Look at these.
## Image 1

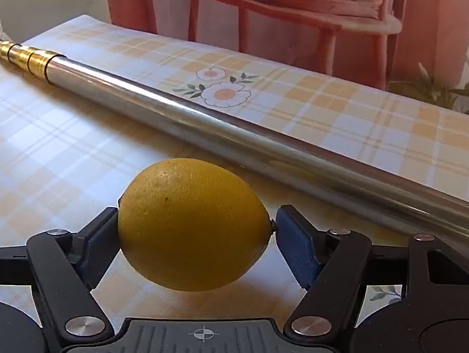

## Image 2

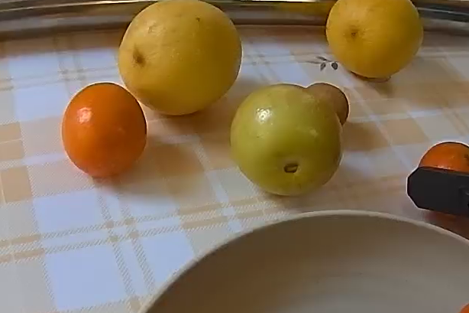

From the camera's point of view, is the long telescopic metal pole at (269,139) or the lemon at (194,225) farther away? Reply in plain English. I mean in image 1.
I think the long telescopic metal pole.
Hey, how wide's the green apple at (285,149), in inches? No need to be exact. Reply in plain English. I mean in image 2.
The green apple at (285,149): about 2 inches.
